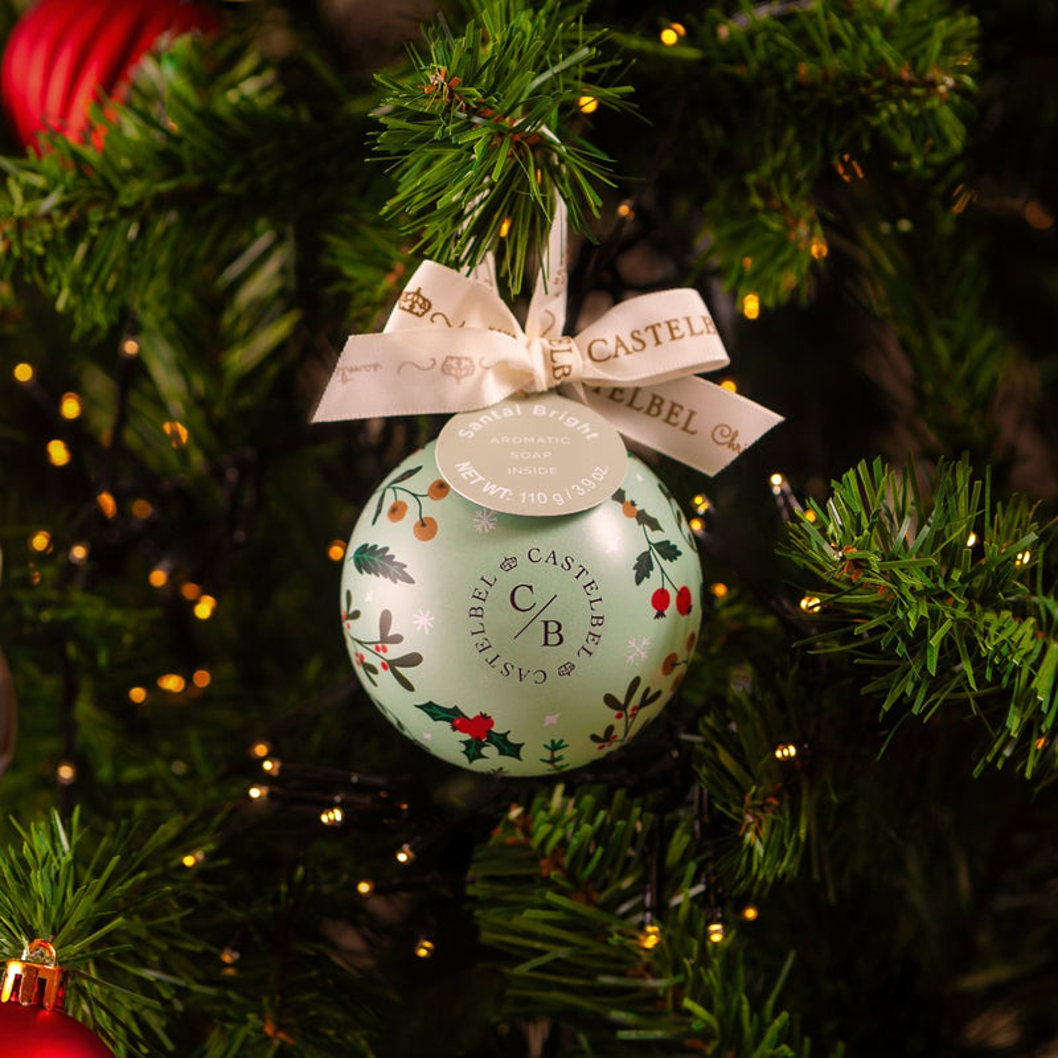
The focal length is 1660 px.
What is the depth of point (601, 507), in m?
0.41
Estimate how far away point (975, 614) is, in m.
0.39
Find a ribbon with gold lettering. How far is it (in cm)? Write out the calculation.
Location: (538, 357)
Edges: (352, 337), (780, 417)
Span in pixels = √((780 − 352)² + (417 − 337)²) = 435 px
Physical span ≈ 11.4 cm
Distance from the camera = focal length × physical span / span in pixels = 1660 × 11.4 / 435 = 43.5 cm
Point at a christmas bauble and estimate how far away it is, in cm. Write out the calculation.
Location: (519, 618)
Edges: (341, 612), (696, 626)
Span in pixels = √((696 − 341)² + (626 − 612)²) = 355 px
Physical span ≈ 8.7 cm
Distance from the camera = focal length × physical span / span in pixels = 1660 × 8.7 / 355 = 40.7 cm
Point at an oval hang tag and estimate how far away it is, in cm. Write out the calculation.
Location: (532, 455)
Edges: (437, 452), (624, 459)
Span in pixels = √((624 − 437)² + (459 − 452)²) = 187 px
Physical span ≈ 4.6 cm
Distance from the camera = focal length × physical span / span in pixels = 1660 × 4.6 / 187 = 40.8 cm
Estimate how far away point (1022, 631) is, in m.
0.38
